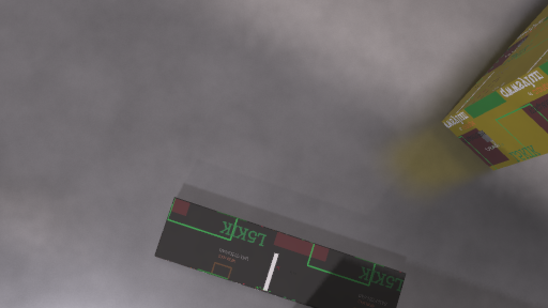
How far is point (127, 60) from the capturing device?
64.9cm

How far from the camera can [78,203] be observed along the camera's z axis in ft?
2.052

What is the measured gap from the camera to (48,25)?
64.5 cm

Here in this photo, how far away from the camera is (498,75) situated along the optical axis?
612 mm

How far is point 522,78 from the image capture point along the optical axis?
1.712 ft

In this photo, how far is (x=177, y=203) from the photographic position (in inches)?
23.45

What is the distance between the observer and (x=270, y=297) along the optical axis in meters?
0.634

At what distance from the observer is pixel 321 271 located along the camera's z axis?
0.602 meters

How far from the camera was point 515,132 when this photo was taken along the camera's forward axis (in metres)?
0.589
